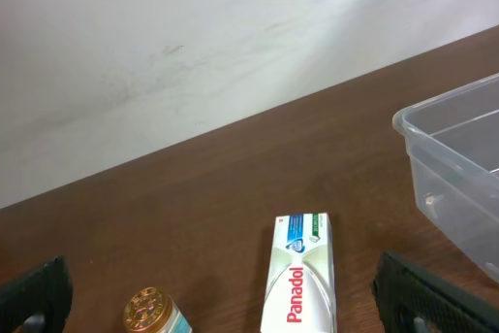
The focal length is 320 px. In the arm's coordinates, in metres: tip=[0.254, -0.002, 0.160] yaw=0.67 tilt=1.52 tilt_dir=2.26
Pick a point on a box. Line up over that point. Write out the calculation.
Box: pixel (298, 303)
Spot straight below the gripper: below the image
Gap right in the image ≈ 0.009 m
Gap up in the image ≈ 0.084 m
Image right, in the arm's axes = (cos(yaw), sin(yaw)) = (cos(0.67), sin(0.67)) = (0.784, 0.621)
Image up, in the arm's axes = (-sin(yaw), cos(yaw)) = (-0.621, 0.784)
Move = gap right × image right + gap up × image up = 0.009 × (0.784, 0.621) + 0.084 × (-0.621, 0.784) = (-0.045, 0.071) m
Target = tip + move = (0.254, -0.002) + (-0.045, 0.071) = (0.209, 0.069) m
Length of the move = √((-0.045)² + 0.071²) = 0.084 m
Lined up to begin with (within 0.02 m)? 0.084 ≥ 0.02, so no
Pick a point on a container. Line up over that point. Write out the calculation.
Container: pixel (152, 315)
Spot straight below the gripper: below the image
Gap right in the image ≈ -0.094 m
Gap up in the image ≈ 0.078 m
Image right, in the arm's axes = (cos(yaw), sin(yaw)) = (cos(0.67), sin(0.67)) = (0.784, 0.621)
Image up, in the arm's axes = (-sin(yaw), cos(yaw)) = (-0.621, 0.784)
Move = gap right × image right + gap up × image up = -0.094 × (0.784, 0.621) + 0.078 × (-0.621, 0.784) = (-0.122, 0.003) m
Target = tip + move = (0.254, -0.002) + (-0.122, 0.003) = (0.132, 0.001) m
Length of the move = √((-0.122)² + 0.003²) = 0.122 m
Lined up to begin with (within 0.02 m)? 0.122 ≥ 0.02, so no
